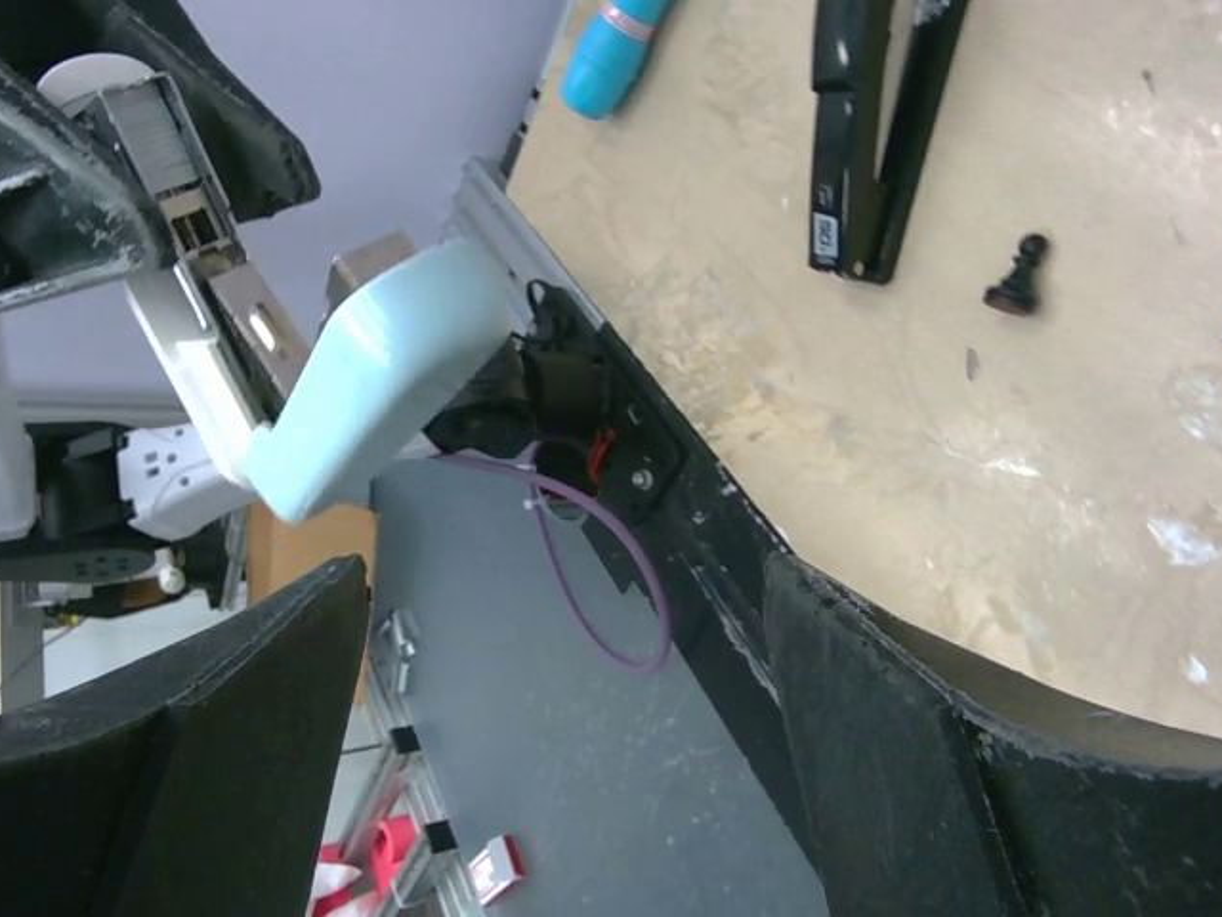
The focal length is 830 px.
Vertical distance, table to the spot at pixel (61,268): 35.3 cm
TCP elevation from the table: 28.4 cm
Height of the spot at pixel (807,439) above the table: 0.0 cm
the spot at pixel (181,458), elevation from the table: 26.8 cm
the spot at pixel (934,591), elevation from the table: 0.0 cm
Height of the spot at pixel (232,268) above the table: 32.3 cm
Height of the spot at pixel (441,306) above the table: 31.1 cm
